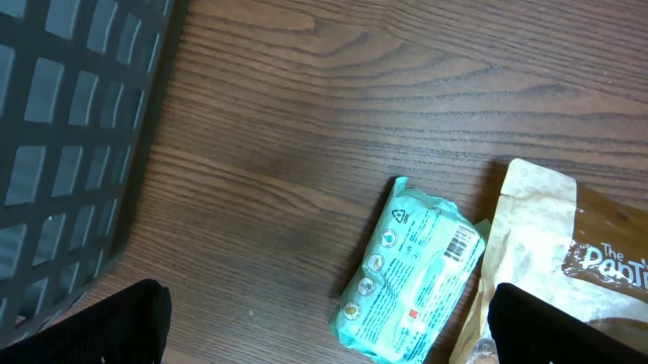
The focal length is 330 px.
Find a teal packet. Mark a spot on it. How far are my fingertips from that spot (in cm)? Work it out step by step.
Where the fingertips would meet: pixel (322, 299), depth: about 9.5 cm
Teal packet: pixel (401, 294), depth: about 22.8 cm
Ahead = object depth - fingertip depth = 22.8 - 9.5 = 13.3 cm
Right of the fingertips: about 5.4 cm
Down from the fingertips: about 4.4 cm
Straight-line distance = sqrt(ahead^2 + right^2 + down^2) = sqrt(13.3^2 + 5.4^2 + 4.4^2) = 15.0 cm
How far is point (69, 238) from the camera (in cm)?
17.8
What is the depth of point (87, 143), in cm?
16.8
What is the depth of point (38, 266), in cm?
16.1
